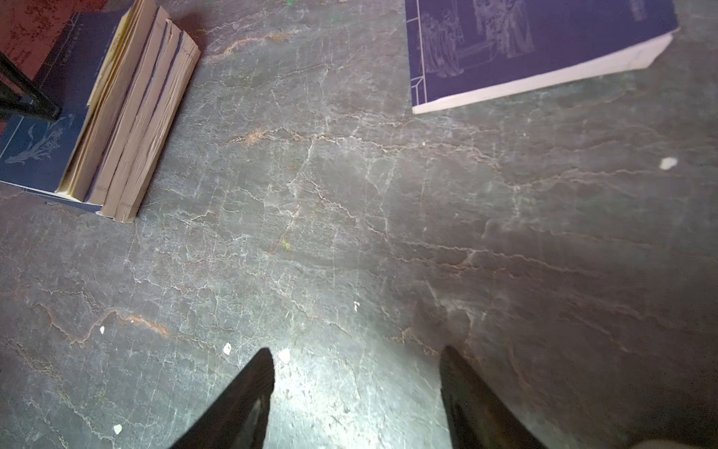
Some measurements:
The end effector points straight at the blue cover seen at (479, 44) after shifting 8 cm right and 11 cm up.
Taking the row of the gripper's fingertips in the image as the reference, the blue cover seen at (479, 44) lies above it.
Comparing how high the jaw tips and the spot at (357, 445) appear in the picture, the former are higher.
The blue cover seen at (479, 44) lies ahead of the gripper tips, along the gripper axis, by 14 cm.
